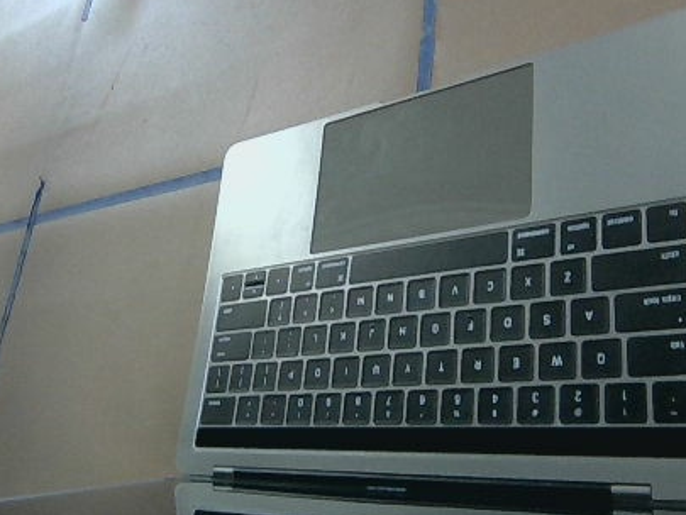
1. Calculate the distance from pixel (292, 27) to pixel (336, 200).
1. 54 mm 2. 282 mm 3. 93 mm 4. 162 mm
4
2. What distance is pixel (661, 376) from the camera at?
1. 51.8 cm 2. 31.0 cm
2
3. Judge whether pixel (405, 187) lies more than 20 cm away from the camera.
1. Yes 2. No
1
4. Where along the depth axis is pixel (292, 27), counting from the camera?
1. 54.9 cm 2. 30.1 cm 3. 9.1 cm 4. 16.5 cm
1
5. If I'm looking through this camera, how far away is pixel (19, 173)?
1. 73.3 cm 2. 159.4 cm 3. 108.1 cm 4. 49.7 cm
1
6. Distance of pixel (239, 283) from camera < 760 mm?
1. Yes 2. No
1
